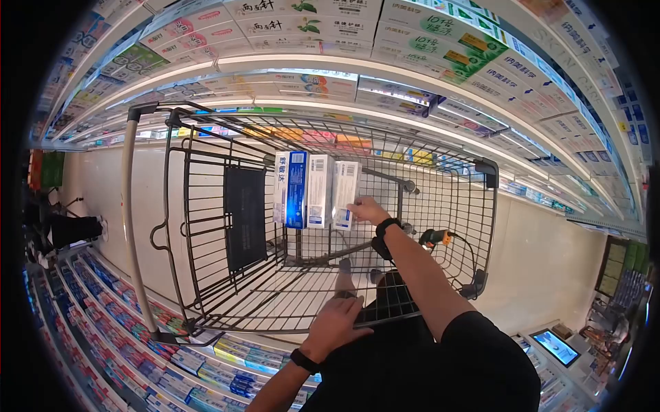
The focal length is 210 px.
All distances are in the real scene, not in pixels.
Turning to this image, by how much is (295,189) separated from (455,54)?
1.720 feet

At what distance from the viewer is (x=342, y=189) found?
601 millimetres

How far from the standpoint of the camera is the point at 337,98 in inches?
20.29

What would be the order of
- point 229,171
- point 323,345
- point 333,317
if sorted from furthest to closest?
point 229,171 > point 333,317 > point 323,345

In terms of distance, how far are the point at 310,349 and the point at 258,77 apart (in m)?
0.622

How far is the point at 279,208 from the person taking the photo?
63.7 centimetres

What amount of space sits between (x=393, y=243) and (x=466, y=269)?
12.50 inches

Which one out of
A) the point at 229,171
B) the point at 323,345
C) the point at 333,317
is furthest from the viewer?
the point at 229,171

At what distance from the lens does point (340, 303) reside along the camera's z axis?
0.408 meters

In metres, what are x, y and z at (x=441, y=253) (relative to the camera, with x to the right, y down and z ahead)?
(0.373, 0.147, 0.710)

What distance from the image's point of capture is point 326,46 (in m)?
0.285

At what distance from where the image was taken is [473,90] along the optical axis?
30.8 cm

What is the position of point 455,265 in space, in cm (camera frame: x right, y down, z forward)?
(38.0, 17.2, 61.3)

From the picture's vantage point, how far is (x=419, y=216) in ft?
3.983

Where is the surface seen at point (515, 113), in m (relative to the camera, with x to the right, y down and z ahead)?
(0.398, -0.228, 0.313)

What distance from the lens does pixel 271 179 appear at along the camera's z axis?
24.62 inches

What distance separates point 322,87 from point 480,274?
0.636 meters

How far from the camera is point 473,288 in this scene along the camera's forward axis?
1.467 ft

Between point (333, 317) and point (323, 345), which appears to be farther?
point (333, 317)

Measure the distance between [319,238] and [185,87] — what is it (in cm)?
69.5

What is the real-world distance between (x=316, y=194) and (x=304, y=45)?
413 mm
